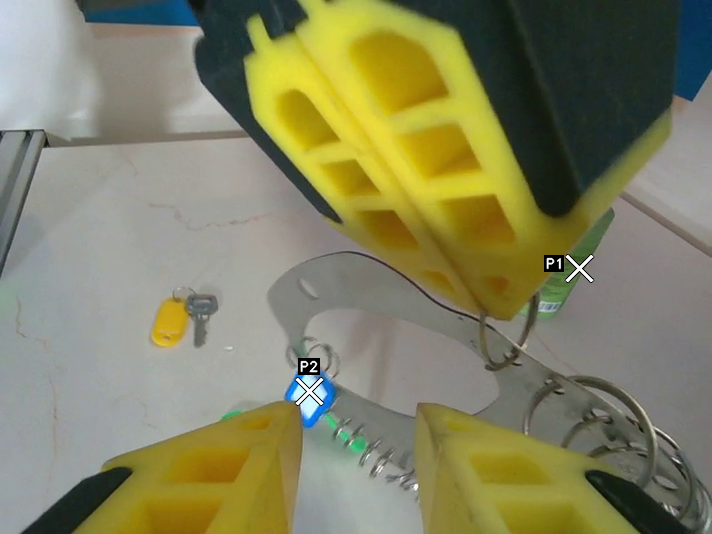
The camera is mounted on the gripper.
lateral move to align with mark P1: Right: 0.175 metres
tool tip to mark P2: 0.114 metres
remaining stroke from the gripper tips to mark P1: 0.241 metres
